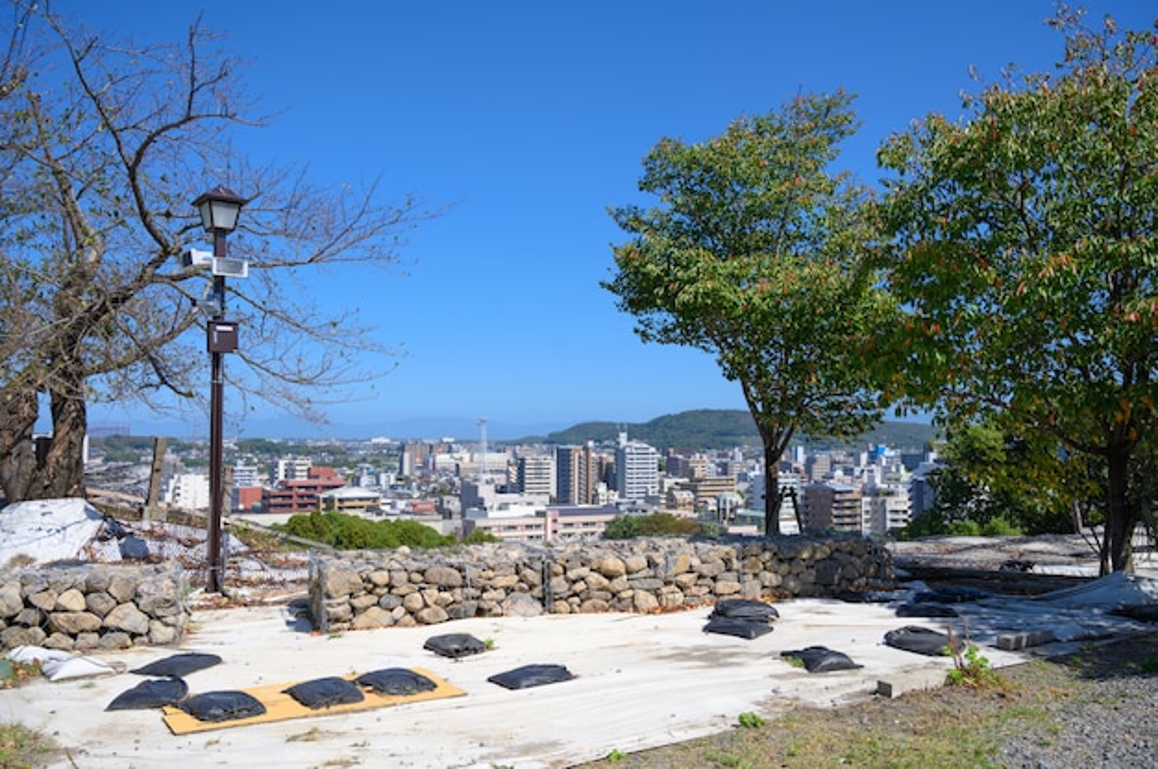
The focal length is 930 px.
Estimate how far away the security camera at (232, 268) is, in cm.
918.4
